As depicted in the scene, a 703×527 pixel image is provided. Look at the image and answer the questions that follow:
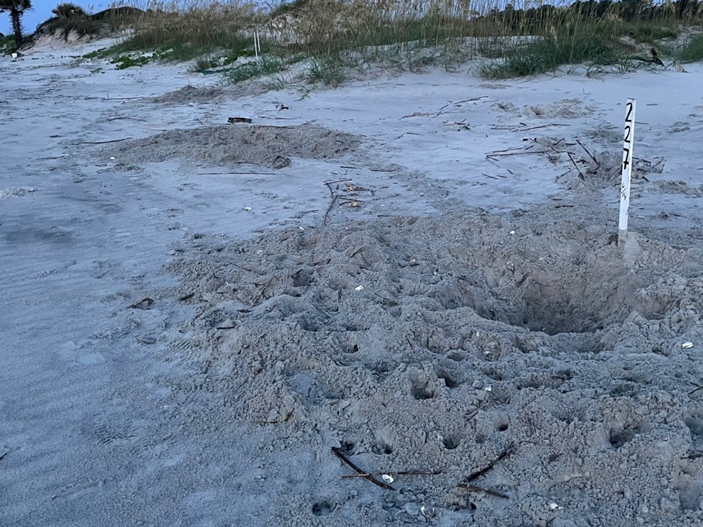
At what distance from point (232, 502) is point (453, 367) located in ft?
2.84

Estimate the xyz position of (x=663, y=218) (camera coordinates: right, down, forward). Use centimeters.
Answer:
(177, -25, 358)

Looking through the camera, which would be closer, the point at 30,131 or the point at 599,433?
the point at 599,433

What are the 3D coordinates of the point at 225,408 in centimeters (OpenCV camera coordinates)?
(-41, 47, 213)

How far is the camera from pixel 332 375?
7.27ft

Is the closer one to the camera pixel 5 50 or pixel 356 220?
pixel 356 220

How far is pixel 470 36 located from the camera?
938cm

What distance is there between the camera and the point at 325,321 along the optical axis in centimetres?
256

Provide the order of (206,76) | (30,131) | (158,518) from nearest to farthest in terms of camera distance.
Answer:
(158,518) → (30,131) → (206,76)

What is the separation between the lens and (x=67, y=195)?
457 cm

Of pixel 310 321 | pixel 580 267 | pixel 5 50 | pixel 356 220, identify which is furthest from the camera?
pixel 5 50

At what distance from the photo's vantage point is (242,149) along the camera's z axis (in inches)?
218

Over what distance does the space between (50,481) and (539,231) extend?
250cm

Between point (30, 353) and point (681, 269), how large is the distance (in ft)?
8.87

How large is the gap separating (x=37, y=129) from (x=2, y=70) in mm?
10777

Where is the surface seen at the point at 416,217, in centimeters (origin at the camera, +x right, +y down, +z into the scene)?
(39, -28, 382)

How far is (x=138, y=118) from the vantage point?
7.88 metres

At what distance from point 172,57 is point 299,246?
12.1m

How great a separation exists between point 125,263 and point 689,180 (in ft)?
11.7

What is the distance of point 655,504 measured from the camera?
162 cm

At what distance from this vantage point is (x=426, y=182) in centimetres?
462

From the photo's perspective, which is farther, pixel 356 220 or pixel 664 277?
pixel 356 220

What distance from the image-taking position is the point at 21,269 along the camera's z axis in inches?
129
